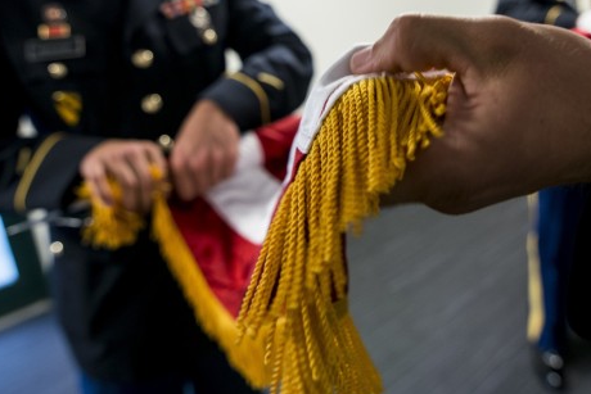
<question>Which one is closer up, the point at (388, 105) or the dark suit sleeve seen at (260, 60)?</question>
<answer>I'd say the point at (388, 105).</answer>
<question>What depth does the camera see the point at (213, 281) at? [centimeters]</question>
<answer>It's 83.1 cm away.</answer>
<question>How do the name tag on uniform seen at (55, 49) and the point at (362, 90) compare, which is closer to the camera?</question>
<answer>The point at (362, 90) sits closer.</answer>
